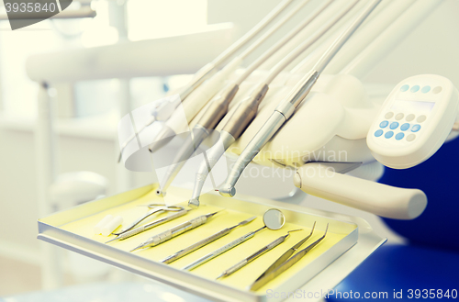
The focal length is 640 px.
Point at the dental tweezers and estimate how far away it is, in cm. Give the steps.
Pixel: (285, 261)
Opposite edges: (251, 289), (328, 228)
Size in the image = √((328 - 251)² + (289 - 228)²) = 98 px
Physical size ≈ 11.6 cm
Depth = focal length × physical size / size in the image = 640 × 11.6 / 98 = 75.8 cm
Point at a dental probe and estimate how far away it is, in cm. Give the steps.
Pixel: (205, 241)
Opposite edges: (162, 262), (256, 217)
Size in the image = √((256 - 162)² + (262 - 217)²) = 104 px
Physical size ≈ 13.0 cm
Depth = focal length × physical size / size in the image = 640 × 13.0 / 104 = 80.0 cm
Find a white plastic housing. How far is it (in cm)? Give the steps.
Pixel: (360, 193)
Opposite edges: (295, 175), (423, 209)
Size in the image = √((423 - 295)² + (209 - 175)²) = 132 px
Physical size ≈ 16.0 cm
Depth = focal length × physical size / size in the image = 640 × 16.0 / 132 = 77.6 cm
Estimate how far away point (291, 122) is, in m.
0.85
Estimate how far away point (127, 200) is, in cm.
101.1
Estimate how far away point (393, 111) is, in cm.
83.3
